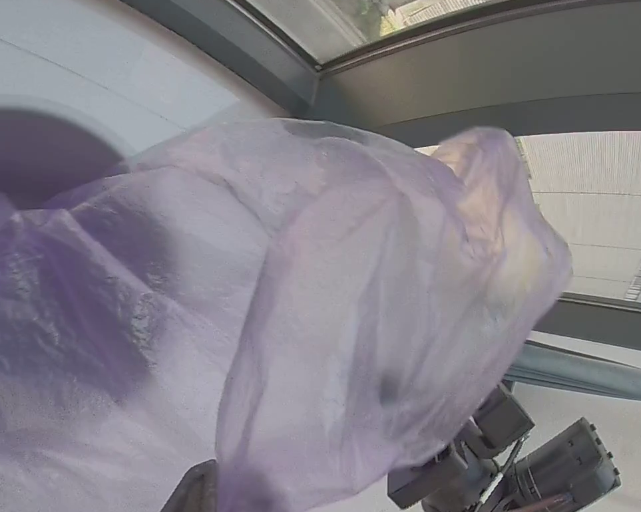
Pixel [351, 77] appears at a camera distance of 54.4 centimeters.
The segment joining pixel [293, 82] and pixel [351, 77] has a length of 9.5 centimeters.
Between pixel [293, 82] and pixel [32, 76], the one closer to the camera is pixel [32, 76].
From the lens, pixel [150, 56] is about 41.7 centimeters away.
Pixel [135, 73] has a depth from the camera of 40.2 centimeters.
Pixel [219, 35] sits 45.1 centimeters from the camera.
